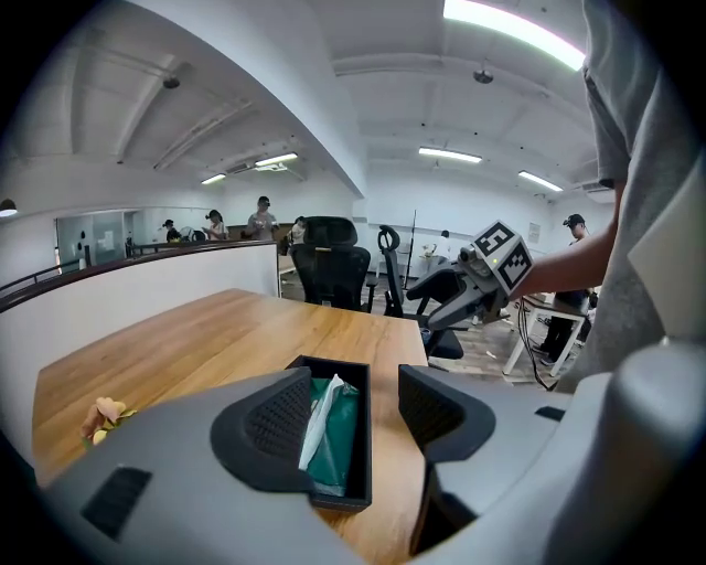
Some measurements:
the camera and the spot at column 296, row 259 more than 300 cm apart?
no
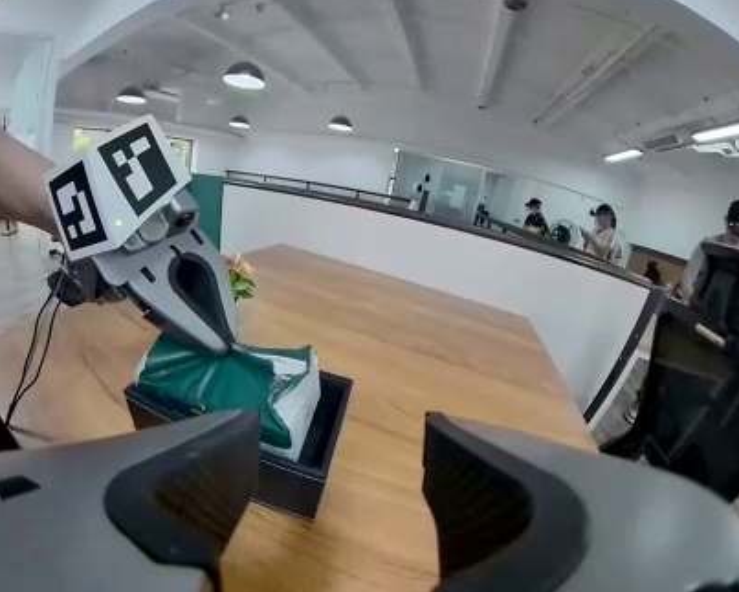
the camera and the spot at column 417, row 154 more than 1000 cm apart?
no
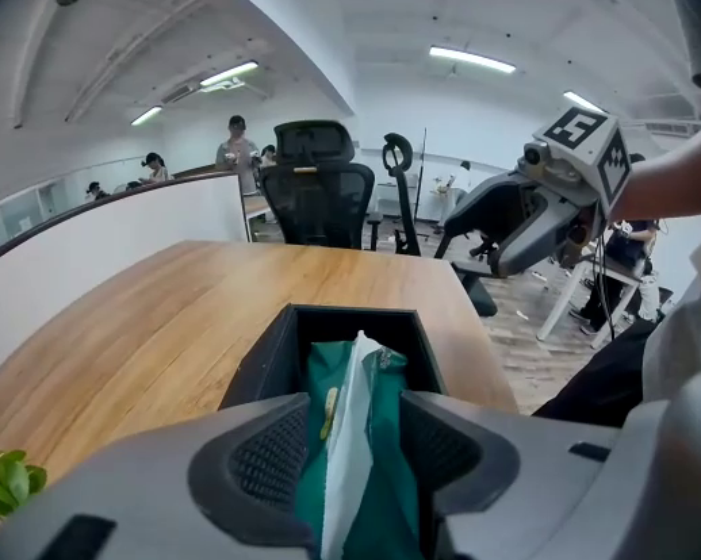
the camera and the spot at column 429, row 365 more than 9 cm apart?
yes
